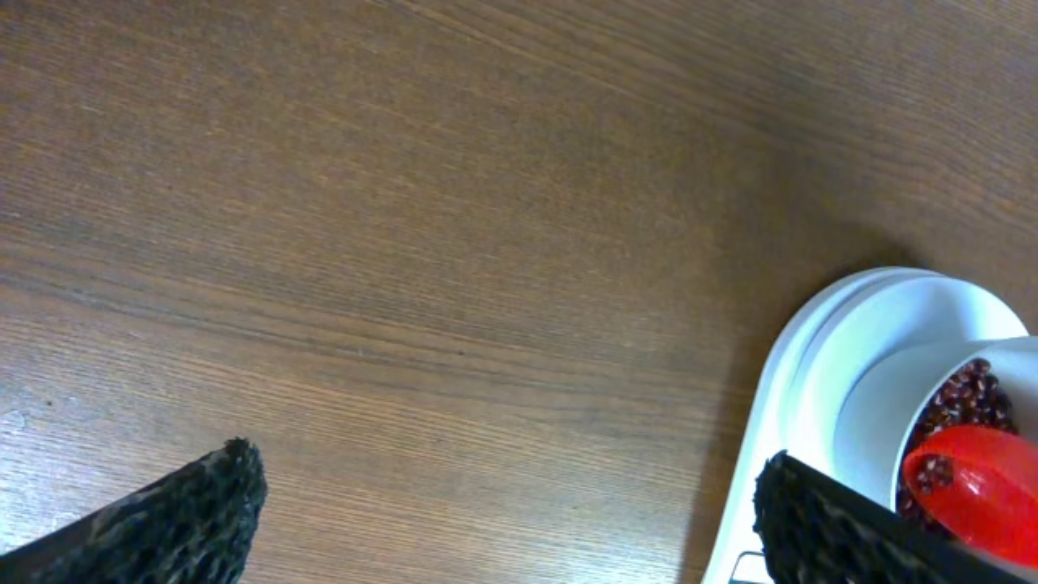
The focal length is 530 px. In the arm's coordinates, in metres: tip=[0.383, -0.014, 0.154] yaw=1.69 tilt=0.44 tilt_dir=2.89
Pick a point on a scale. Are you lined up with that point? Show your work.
Scale: at (892, 309)
Spot straight below the gripper: (461, 347)
Error right in the image ≈ 0.206 m
Error up in the image ≈ 0.022 m
Image right, in the arm's axes = (cos(yaw), sin(yaw)) = (cos(1.69), sin(1.69)) = (-0.119, 0.993)
Image up, in the arm's axes = (-sin(yaw), cos(yaw)) = (-0.993, -0.119)
Move = error right * image right + error up * image up = 0.206 * (-0.119, 0.993) + 0.022 * (-0.993, -0.119) = (-0.046, 0.202) m
Goal = tip + move = (0.383, -0.014) + (-0.046, 0.202) = (0.337, 0.188) m
Distance to move = sqrt((-0.046)^2 + 0.202^2) = 0.207 m
Lined up (within 0.02 m)? 0.207 >= 0.02, so no
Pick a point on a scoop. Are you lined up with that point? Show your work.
Scoop: at (985, 505)
Spot straight below the gripper: (461, 347)
Error right in the image ≈ 0.217 m
Error up in the image ≈ -0.058 m
Image right, in the arm's axes = (cos(yaw), sin(yaw)) = (cos(1.69), sin(1.69)) = (-0.119, 0.993)
Image up, in the arm's axes = (-sin(yaw), cos(yaw)) = (-0.993, -0.119)
Move = error right * image right + error up * image up = 0.217 * (-0.119, 0.993) + (-0.058) * (-0.993, -0.119) = (0.032, 0.222) m
Goal = tip + move = (0.383, -0.014) + (0.032, 0.222) = (0.415, 0.208) m
Distance to move = sqrt(0.032^2 + 0.222^2) = 0.224 m
Lined up (within 0.02 m)? 0.224 >= 0.02, so no
